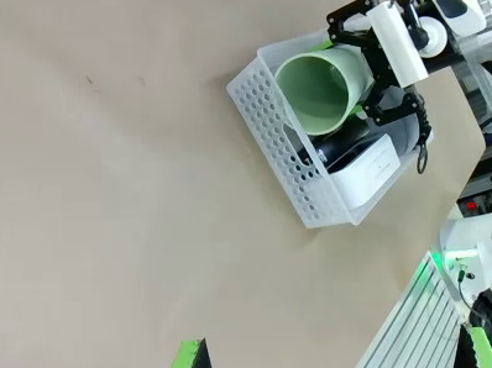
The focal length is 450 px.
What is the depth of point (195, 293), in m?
0.407
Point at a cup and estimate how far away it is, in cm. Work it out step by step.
Pixel: (322, 84)
Endpoints: (310, 52), (346, 117)
Size in pixels = sqrt((346 - 310)**2 + (117 - 52)**2) = 74 px
Physical size ~ 8.1 cm
Depth = focal length * physical size / size in pixels = 450 * 8.1 / 74 = 49.3 cm
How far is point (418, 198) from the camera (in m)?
0.738
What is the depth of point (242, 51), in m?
0.527
